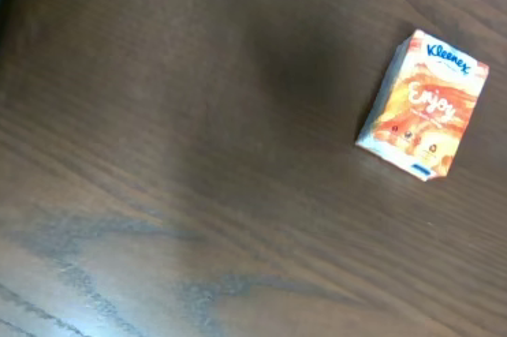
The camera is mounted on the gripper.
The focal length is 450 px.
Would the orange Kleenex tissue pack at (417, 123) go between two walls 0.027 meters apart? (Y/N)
N

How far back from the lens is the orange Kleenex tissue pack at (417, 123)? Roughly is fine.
approximately 0.25 meters

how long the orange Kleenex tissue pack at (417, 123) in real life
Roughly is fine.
approximately 0.08 meters

